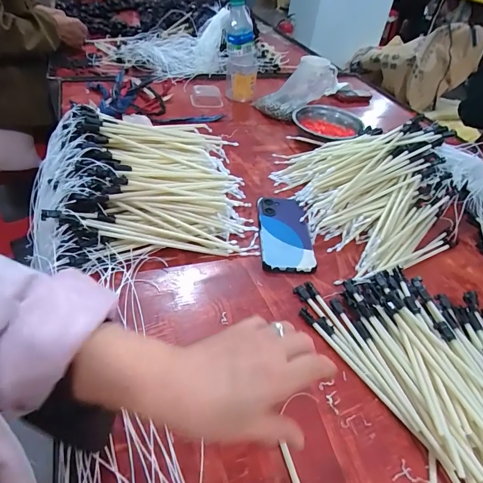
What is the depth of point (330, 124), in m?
0.768
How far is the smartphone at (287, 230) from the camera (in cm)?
53.3
